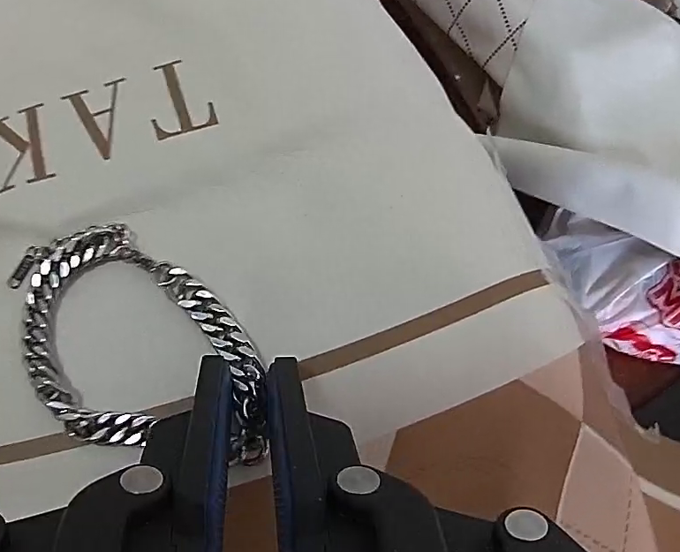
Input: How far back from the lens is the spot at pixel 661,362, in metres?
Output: 0.589 m
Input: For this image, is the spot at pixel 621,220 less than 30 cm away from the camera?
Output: No
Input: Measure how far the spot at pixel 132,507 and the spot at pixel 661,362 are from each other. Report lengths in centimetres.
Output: 68.1 cm
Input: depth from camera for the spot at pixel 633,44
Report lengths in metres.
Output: 0.480 m
